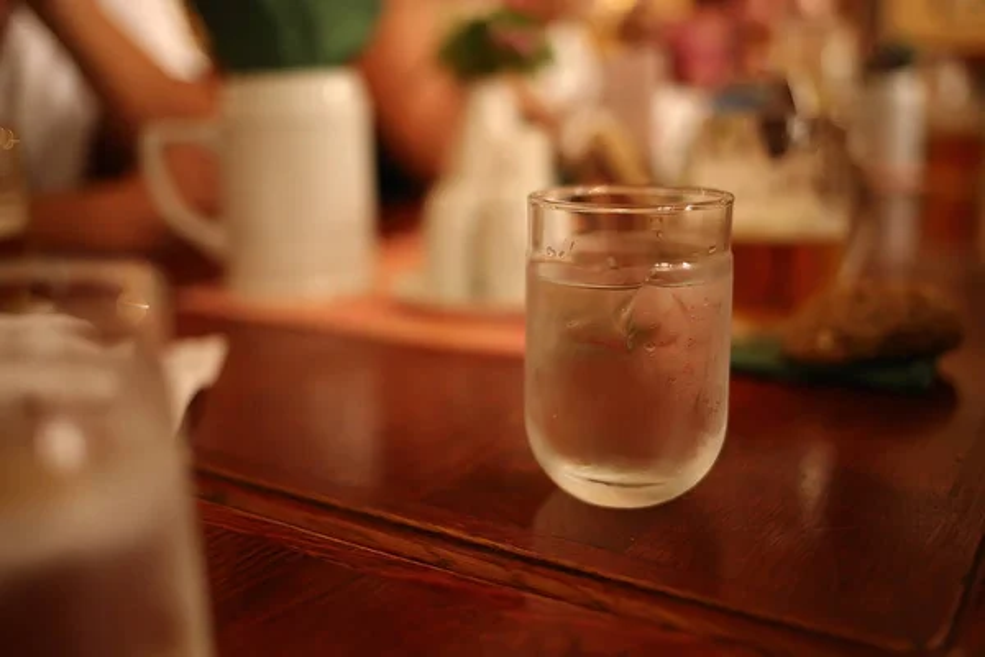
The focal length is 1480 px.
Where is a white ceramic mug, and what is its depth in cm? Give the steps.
Location: (281, 184)
Opposite edges: (258, 74), (307, 298)
Span in pixels = sqrt((307 - 258)^2 + (298 - 74)^2) = 229 px
Physical span ≈ 12.1 cm
Distance = focal length * physical span / span in pixels = 1480 * 12.1 / 229 = 78.2 cm
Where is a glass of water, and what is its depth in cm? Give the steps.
Location: (627, 340)
Opposite edges: (621, 505), (634, 189)
Span in pixels = sqrt((634 - 621)^2 + (505 - 189)^2) = 316 px
Physical span ≈ 10.0 cm
Distance = focal length * physical span / span in pixels = 1480 * 10.0 / 316 = 46.8 cm
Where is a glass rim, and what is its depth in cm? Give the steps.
Location: (632, 209)
Opposite edges: (527, 199), (734, 199)
Span in pixels = 734 - 527 = 207 px
Physical span ≈ 6.8 cm
Distance = focal length * physical span / span in pixels = 1480 * 6.8 / 207 = 48.6 cm
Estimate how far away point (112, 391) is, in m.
0.354
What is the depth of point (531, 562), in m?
0.451
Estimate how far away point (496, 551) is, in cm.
45.8
